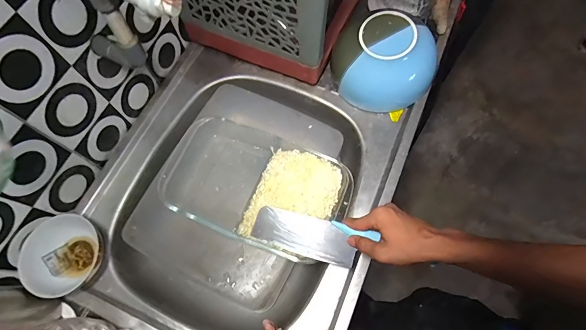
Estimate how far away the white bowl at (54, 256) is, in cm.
51.5
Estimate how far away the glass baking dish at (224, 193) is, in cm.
53.6
